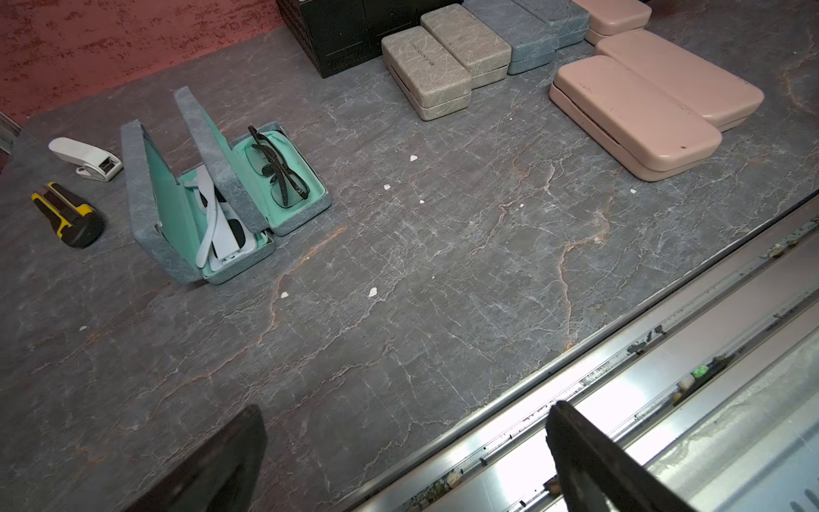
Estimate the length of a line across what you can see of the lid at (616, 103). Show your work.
Physical size ≈ 16.3 cm
Opposite edges: (562, 66), (698, 159)
Apparent size = √((698 - 562)² + (159 - 66)²) = 165 px
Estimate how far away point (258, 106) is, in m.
0.425
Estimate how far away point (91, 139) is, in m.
0.436
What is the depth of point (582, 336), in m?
0.208
